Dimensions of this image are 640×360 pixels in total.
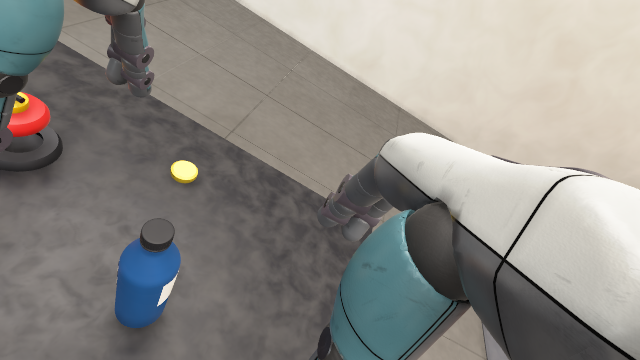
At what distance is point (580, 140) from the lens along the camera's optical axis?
3.336m

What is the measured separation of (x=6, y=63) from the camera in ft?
0.525

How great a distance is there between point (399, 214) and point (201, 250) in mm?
537

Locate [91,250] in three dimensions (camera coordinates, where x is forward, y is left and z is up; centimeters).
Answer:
(48.9, 35.6, -11.0)

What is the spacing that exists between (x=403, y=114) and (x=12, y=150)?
3.421m

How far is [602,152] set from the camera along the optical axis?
10.997 feet

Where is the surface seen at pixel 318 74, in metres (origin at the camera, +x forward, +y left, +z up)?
(3.187, 0.015, 1.070)

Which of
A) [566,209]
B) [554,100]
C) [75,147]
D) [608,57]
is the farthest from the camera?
[554,100]

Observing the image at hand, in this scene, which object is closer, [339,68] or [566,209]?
[566,209]

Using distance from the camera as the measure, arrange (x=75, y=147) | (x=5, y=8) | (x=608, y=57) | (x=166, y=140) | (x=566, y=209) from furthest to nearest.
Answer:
(x=608, y=57) > (x=166, y=140) > (x=75, y=147) > (x=5, y=8) > (x=566, y=209)

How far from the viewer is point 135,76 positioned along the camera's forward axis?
0.907 feet

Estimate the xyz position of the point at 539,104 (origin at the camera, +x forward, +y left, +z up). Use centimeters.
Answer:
(322.8, -225.5, 77.6)

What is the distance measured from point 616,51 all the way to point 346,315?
395.4 centimetres

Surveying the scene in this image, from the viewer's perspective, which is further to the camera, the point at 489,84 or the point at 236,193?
the point at 489,84

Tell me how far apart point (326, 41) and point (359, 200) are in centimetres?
354.3

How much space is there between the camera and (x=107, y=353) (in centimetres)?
42.1

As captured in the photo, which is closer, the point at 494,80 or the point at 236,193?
the point at 236,193

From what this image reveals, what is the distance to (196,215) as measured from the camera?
0.610m

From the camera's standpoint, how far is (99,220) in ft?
1.713

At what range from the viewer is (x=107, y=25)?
2161 millimetres

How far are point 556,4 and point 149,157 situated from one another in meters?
3.488

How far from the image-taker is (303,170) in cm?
215.1

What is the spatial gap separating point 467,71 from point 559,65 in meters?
0.797
